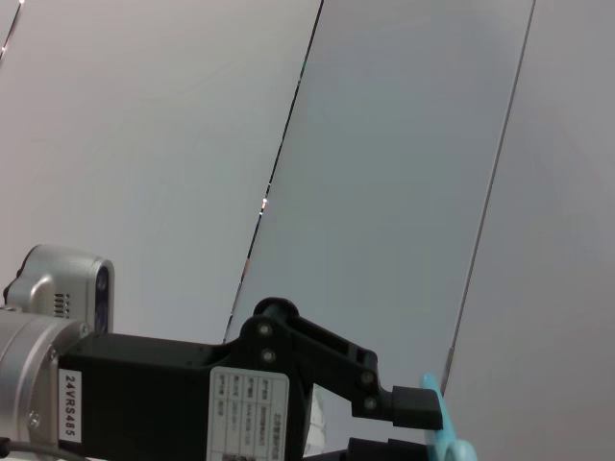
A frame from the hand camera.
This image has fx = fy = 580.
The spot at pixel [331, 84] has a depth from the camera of 0.885 meters.
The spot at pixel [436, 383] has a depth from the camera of 0.596 meters.
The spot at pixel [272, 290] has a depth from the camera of 0.839 meters.
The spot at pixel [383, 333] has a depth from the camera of 0.667 meters.
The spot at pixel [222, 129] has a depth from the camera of 0.862 meters.
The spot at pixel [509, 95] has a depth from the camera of 0.641 meters.
